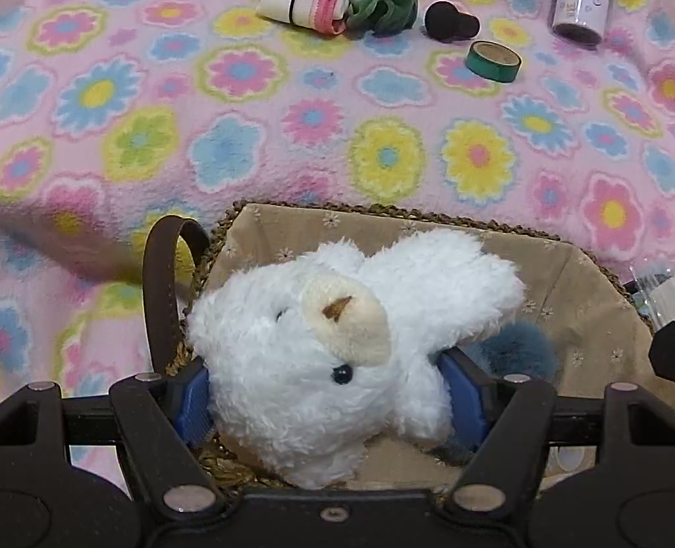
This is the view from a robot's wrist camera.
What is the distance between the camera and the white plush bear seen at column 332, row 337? Estimated at 0.116 m.
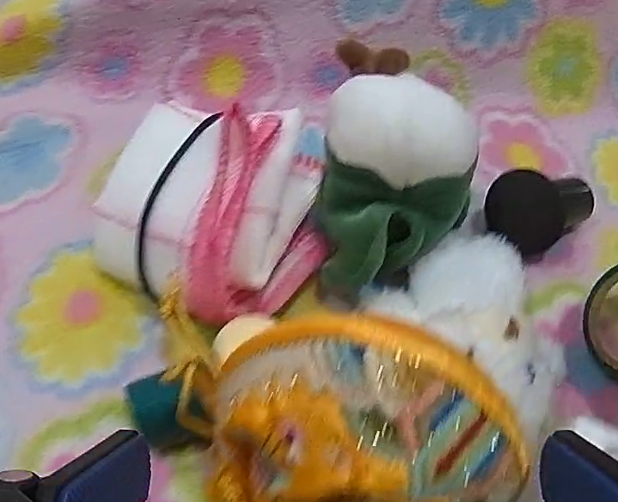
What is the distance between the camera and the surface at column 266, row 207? Estimated at 0.217 m.
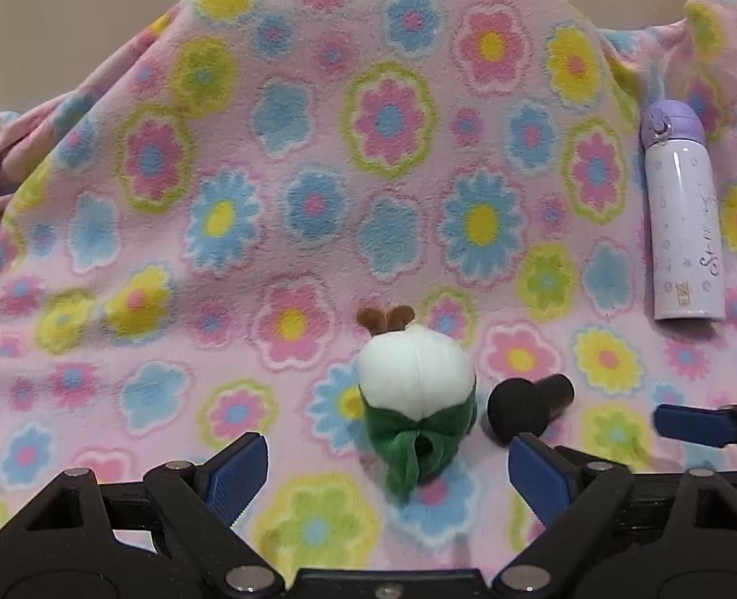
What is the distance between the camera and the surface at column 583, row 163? Estimated at 0.324 m.
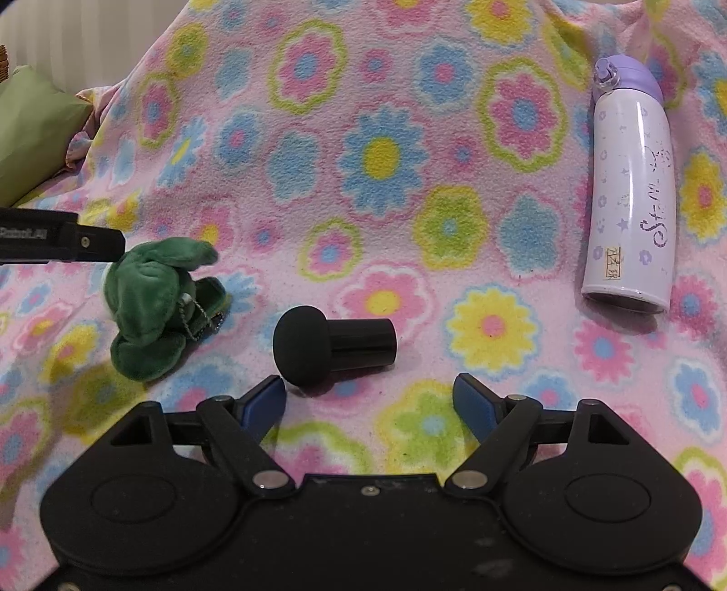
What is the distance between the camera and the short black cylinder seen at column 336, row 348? Estimated at 0.148 m.
